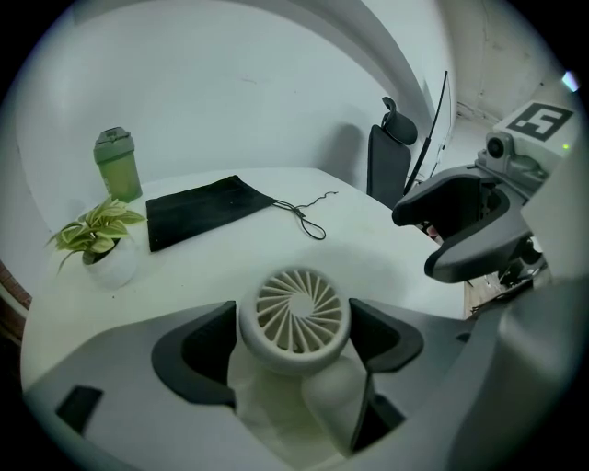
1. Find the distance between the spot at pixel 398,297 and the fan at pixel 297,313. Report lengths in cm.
Just about 13.4 centimetres.
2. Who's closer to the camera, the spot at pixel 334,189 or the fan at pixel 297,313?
The nearer one is the fan at pixel 297,313.
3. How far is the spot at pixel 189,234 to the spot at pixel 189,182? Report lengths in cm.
Straight line: 21.4 centimetres.
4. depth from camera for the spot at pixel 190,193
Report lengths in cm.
Its depth is about 22.2 centimetres.
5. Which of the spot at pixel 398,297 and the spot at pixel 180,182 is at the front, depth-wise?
The closer one is the spot at pixel 398,297.
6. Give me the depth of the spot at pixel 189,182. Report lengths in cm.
Roughly 27.8 centimetres from the viewpoint.
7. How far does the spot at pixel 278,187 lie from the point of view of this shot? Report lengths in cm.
Close to 32.3 centimetres.
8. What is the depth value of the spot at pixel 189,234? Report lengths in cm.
15.3 centimetres or so.
